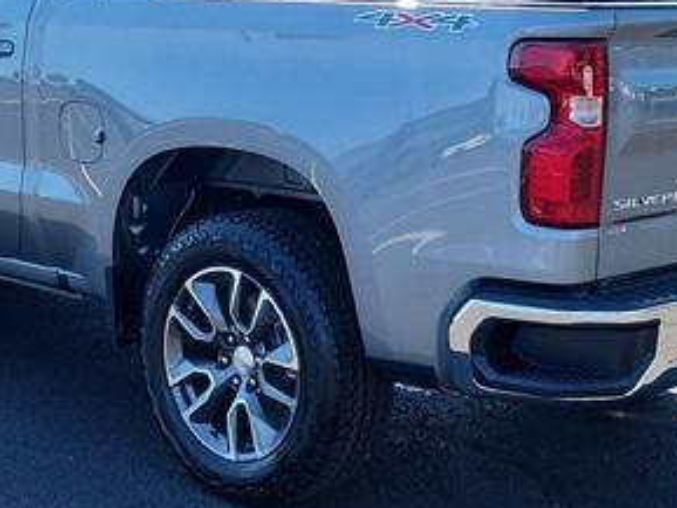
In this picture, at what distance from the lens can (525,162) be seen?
3.55m

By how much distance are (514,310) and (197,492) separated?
133cm

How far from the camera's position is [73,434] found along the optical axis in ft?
16.1

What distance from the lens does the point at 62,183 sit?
472 centimetres

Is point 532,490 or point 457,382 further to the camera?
point 532,490

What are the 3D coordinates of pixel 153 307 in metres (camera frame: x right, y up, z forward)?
(-0.57, -0.17, 4.46)

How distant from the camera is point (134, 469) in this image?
4601mm

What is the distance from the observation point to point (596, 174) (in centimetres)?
356

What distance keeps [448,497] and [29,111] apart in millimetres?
1847

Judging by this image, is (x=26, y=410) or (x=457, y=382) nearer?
(x=457, y=382)

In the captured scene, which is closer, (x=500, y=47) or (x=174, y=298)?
(x=500, y=47)

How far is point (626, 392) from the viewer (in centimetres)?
363

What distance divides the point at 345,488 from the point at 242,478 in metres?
0.38

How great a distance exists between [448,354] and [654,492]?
1166 mm

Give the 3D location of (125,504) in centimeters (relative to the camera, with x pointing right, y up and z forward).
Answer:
(-64, -75, 432)

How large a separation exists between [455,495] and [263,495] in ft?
2.04

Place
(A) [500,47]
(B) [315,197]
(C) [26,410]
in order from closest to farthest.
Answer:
(A) [500,47] → (B) [315,197] → (C) [26,410]

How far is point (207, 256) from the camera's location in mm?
4286

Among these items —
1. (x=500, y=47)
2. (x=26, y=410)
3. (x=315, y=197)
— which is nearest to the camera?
(x=500, y=47)

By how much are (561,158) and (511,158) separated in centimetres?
12

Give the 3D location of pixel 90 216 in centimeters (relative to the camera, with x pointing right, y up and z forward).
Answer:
(-80, 12, 465)

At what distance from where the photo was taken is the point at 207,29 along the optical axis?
4223 millimetres

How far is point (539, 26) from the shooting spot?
138 inches
